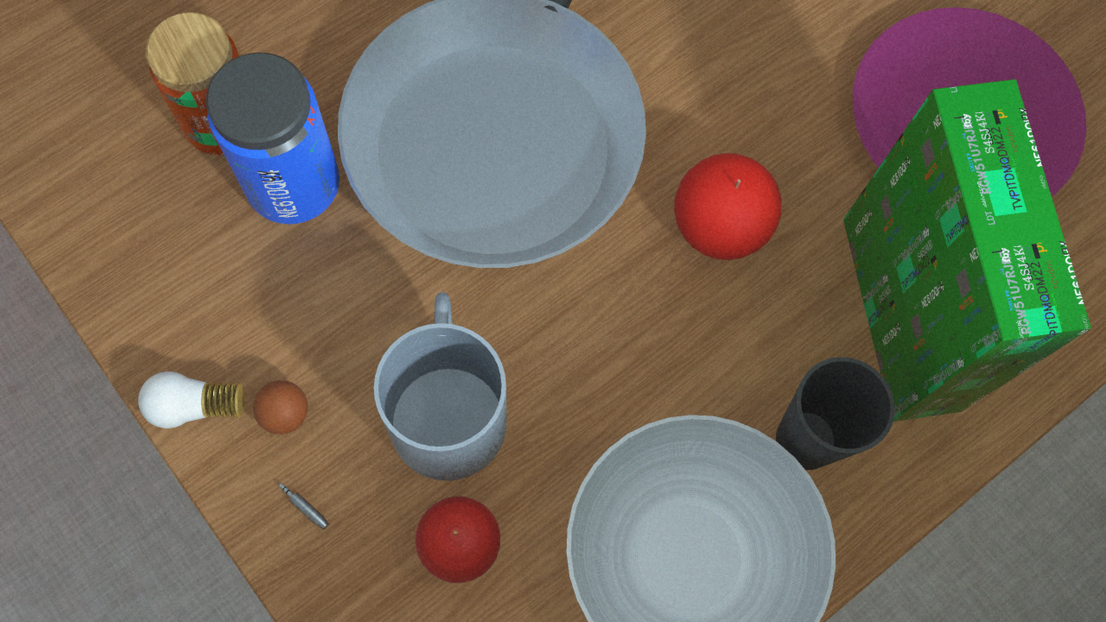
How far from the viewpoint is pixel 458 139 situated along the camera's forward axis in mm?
972

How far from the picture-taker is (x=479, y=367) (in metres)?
0.877

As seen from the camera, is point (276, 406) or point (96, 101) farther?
point (96, 101)

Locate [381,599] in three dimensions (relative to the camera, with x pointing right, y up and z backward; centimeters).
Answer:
(-12.3, -20.7, -86.1)

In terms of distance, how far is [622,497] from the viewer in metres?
0.871

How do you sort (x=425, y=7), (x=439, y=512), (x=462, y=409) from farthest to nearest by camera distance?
(x=425, y=7), (x=462, y=409), (x=439, y=512)

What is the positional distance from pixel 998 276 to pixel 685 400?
0.271 metres

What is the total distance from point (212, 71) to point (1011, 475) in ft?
4.120

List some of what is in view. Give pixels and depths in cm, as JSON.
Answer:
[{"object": "bowl", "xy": [700, 529], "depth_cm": 88.0}, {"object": "pan", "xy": [492, 130], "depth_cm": 97.5}]

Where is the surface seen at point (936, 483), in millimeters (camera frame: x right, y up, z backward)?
(288, -130, -901)

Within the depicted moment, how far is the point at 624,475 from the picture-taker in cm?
86.5

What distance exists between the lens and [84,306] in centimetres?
92.1

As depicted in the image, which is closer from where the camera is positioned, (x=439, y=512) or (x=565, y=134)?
(x=439, y=512)

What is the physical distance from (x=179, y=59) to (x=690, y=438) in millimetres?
458

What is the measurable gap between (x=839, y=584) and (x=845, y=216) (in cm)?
28.9

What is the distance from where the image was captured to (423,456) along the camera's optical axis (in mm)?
809

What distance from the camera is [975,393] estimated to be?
855 millimetres

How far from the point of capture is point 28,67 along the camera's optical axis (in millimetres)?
983
